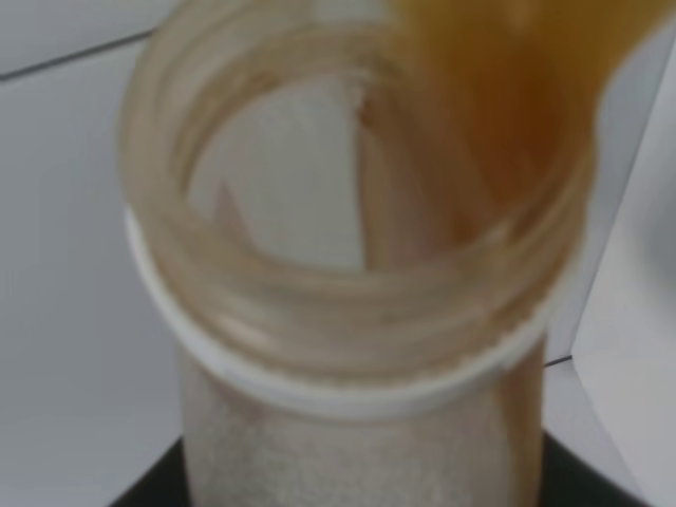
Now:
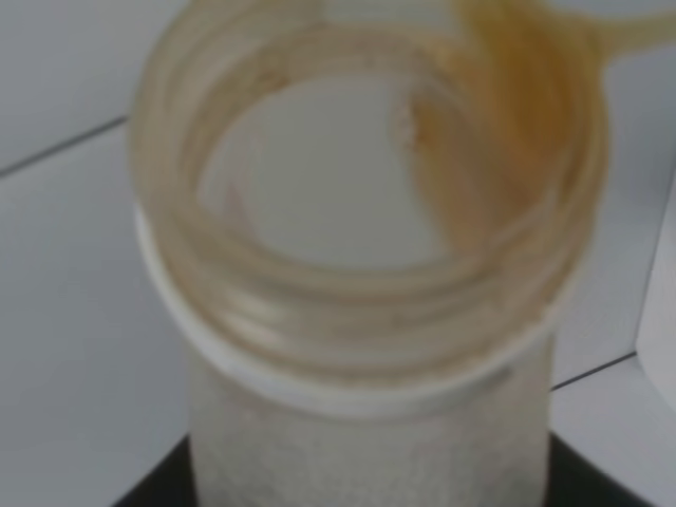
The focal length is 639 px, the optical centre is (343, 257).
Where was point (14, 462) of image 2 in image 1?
out of view
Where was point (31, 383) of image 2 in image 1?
out of view
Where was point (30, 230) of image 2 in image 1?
out of view
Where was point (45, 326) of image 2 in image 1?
out of view
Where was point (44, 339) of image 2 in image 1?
out of view
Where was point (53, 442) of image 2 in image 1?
out of view
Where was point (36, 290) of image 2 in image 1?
out of view
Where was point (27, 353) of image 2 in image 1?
out of view
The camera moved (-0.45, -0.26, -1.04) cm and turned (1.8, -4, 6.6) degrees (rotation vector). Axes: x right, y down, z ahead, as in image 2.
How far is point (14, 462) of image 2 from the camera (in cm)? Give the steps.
Match in image 1: out of view, so can't triangulate
Estimated depth ≈ 28.8 cm
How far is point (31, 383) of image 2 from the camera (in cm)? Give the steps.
Match in image 1: out of view, so can't triangulate
Estimated depth ≈ 27.3 cm
